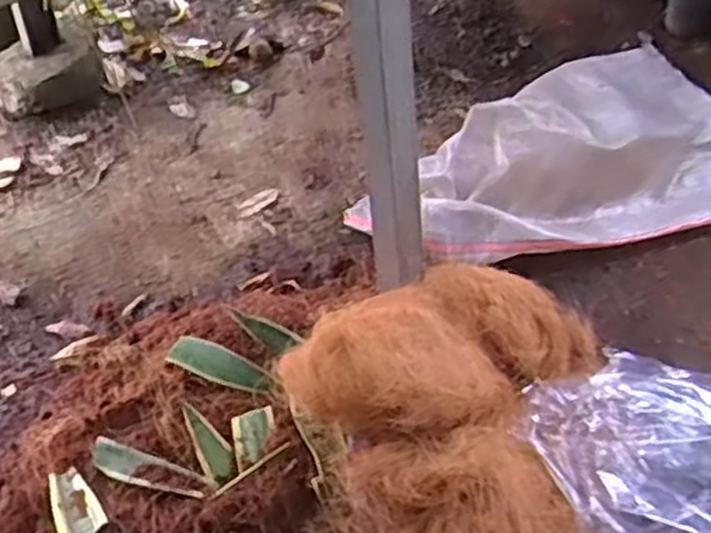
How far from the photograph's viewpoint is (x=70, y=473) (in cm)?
99.4

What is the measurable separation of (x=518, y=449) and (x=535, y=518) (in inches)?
3.53

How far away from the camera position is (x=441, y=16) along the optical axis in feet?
6.204

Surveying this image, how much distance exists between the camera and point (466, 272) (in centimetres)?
101.1

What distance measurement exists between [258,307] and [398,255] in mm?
244

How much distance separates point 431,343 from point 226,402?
1.079 ft

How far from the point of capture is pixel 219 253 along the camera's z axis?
4.421 ft

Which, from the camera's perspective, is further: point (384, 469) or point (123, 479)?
point (123, 479)

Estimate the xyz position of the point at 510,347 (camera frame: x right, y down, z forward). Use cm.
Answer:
(17.9, 9.4, 96.3)

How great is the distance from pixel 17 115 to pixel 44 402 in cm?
73.6

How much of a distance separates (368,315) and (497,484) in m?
0.217

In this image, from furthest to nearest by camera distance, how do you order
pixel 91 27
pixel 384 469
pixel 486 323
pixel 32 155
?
pixel 91 27 > pixel 32 155 > pixel 486 323 > pixel 384 469

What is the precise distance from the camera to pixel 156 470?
3.255ft

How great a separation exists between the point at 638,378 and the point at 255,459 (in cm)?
46.1

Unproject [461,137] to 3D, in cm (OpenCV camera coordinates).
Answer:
(16.7, -20.4, 131.8)

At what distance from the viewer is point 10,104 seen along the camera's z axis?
161.6 centimetres

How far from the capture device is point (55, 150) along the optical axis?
1587mm

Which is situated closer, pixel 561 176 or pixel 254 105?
pixel 561 176

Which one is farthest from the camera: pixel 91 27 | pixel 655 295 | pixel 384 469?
pixel 91 27

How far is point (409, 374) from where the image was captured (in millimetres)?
831

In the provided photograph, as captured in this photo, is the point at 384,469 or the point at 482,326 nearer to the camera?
the point at 384,469

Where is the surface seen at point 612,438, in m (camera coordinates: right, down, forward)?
(0.285, 0.192, 0.928)

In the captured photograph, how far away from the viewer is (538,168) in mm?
1329
